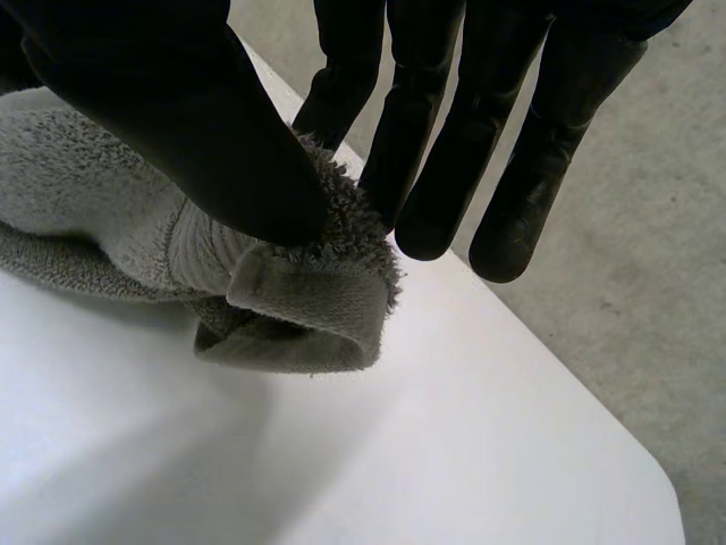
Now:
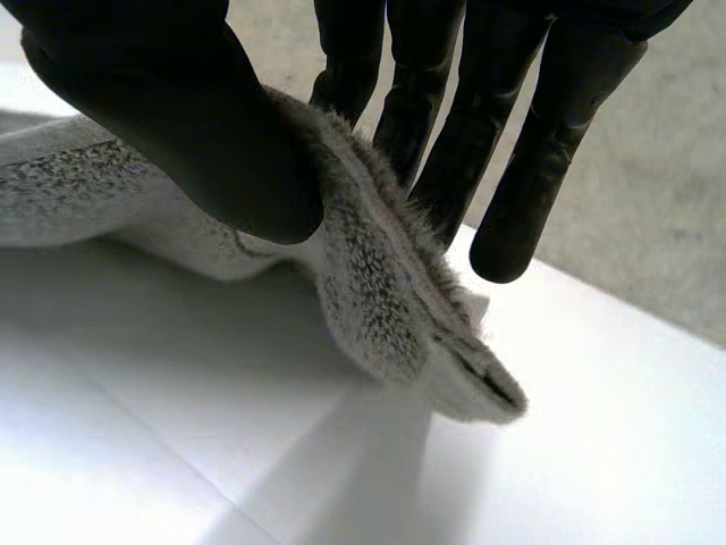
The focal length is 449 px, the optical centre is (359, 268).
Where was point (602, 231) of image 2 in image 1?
[547, 281]
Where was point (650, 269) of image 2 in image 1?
[572, 325]
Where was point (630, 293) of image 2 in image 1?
[550, 339]
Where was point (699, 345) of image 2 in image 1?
[585, 398]
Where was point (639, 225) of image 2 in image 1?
[576, 287]
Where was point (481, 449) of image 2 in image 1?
[384, 428]
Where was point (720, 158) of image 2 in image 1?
[656, 255]
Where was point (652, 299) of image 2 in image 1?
[565, 350]
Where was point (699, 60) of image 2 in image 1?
[669, 170]
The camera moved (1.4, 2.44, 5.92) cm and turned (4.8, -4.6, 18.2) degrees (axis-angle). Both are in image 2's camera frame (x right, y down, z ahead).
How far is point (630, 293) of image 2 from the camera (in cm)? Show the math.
Same point in image 1: (550, 339)
Lens distortion: small
With the camera's turn undone = (550, 339) rotated by (-4.8, 4.6, -18.2) degrees = (616, 308)
Parallax in y = 308 - 293 = 15 px
Pixels from centre = 308 - 268 = 40 px
Depth = (focal length * move down - pixels from centre * move ahead) / parallax = (449 * 2.44 - 40 * 5.92) / 15 = (1095.56 - 236.8) / 15 = 858.76 / 15 = 57.3 cm
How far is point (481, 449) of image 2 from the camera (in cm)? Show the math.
Same point in image 1: (384, 428)
Lens distortion: small
With the camera's turn undone = (384, 428) rotated by (-4.8, 4.6, -18.2) degrees = (479, 451)
Parallax in x = 479 - 481 = -2 px, too small to triangulate
Depth by eye ≈ 27.0 cm
